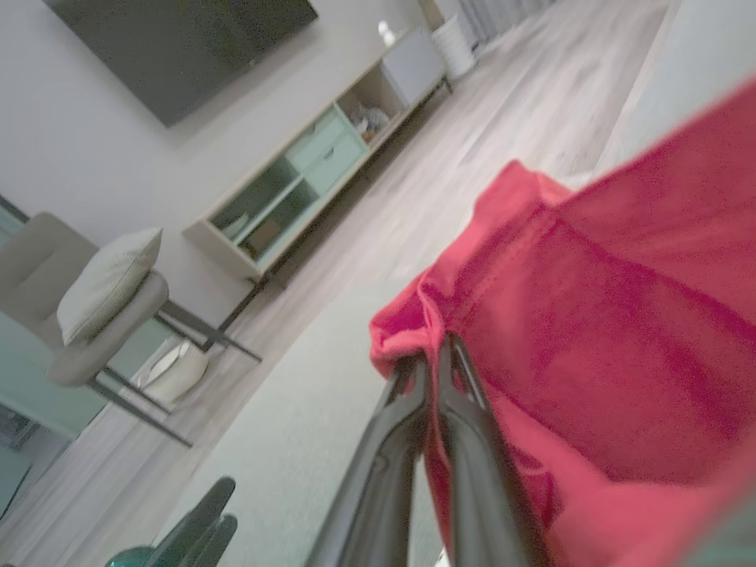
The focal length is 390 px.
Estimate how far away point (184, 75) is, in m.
1.834
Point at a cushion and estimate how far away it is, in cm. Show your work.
Location: (105, 286)
Edge pixels: (64, 341), (148, 229)
Size in pixels = sqrt((148 - 64)^2 + (341 - 229)^2) = 140 px
True size: about 42.8 cm
Depth = focal length * true size / size in pixels = 390 * 42.8 / 140 = 119.2 cm
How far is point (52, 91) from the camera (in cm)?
157.3
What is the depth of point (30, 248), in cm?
139.1
